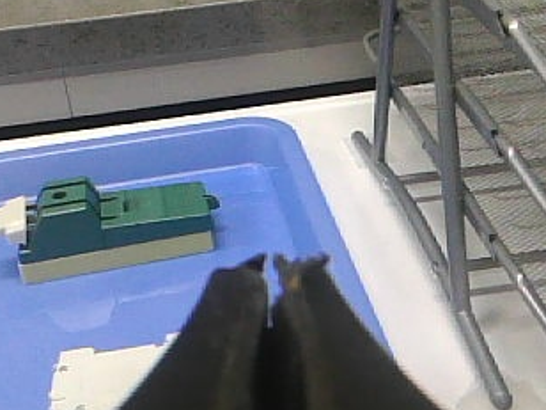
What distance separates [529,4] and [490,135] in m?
0.11

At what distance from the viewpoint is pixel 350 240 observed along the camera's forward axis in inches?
22.47

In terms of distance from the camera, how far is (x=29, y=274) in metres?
0.53

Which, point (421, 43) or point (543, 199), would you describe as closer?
point (543, 199)

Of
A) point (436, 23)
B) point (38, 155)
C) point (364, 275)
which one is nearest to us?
point (436, 23)

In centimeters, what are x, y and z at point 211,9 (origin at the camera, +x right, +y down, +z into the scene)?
(-4.9, -15.7, 69.1)

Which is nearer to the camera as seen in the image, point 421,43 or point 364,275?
point 421,43

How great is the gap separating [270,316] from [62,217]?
428 mm

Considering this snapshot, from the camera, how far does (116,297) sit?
0.53m

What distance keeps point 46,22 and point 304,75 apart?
8.59 inches

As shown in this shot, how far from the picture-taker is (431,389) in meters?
0.45

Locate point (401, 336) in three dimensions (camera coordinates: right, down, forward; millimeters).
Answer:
(71, 72, 491)

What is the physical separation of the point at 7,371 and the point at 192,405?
0.43m

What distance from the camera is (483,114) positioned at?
1.382 feet

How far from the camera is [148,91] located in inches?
28.72

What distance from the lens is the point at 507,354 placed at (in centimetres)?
47.7

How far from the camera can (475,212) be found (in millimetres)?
456

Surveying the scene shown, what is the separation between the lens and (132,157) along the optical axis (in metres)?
0.64

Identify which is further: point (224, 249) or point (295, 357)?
point (224, 249)

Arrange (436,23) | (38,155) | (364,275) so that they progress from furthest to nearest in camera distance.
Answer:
(38,155) > (364,275) > (436,23)

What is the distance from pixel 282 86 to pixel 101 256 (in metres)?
0.27

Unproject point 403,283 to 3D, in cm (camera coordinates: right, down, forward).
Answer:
(7.8, 4.6, 53.0)

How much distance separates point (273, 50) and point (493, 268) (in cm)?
29.2
